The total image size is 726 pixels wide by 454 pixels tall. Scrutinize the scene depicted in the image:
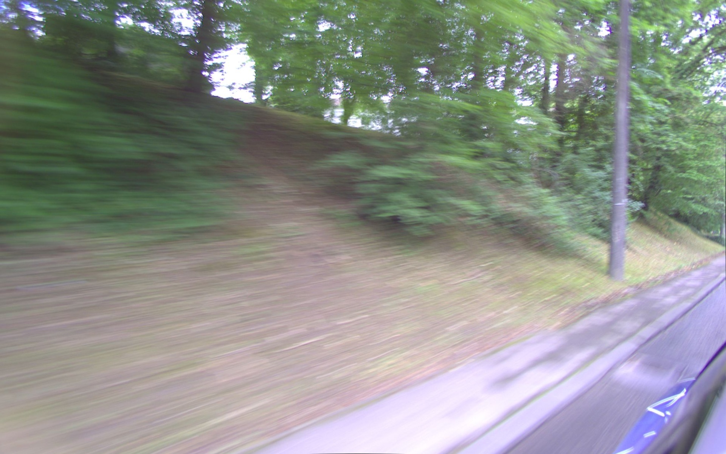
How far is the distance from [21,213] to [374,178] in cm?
494

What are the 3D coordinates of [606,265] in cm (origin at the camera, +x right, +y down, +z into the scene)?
(639, 107, 967)

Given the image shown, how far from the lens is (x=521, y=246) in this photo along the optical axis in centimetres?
891

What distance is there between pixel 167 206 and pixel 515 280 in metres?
5.83

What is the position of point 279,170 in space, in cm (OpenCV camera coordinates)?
(-145, -93, 693)

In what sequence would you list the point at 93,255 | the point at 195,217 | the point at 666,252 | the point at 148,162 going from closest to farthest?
the point at 93,255 < the point at 195,217 < the point at 148,162 < the point at 666,252

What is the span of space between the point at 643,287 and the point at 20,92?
1111cm

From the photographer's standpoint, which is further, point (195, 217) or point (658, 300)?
point (658, 300)

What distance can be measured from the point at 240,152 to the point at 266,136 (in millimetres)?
1215

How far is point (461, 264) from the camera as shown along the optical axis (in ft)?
22.7

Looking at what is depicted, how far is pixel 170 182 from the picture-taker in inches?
185

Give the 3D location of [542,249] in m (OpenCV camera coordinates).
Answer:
(4.57, 0.63, 9.29)

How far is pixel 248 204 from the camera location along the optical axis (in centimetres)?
546

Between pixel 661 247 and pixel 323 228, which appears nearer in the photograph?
pixel 323 228

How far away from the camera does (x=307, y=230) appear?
17.8ft

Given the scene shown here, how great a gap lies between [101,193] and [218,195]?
52.5 inches

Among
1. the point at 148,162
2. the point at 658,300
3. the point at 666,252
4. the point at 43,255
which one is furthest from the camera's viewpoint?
the point at 666,252

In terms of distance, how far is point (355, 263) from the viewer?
17.5ft

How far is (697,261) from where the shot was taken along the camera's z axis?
15.0m

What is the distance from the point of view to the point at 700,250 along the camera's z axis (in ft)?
62.8

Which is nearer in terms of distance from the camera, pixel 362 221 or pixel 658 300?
pixel 362 221

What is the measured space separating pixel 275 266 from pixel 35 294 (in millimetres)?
2256

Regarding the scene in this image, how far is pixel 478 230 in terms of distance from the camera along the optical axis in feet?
27.8
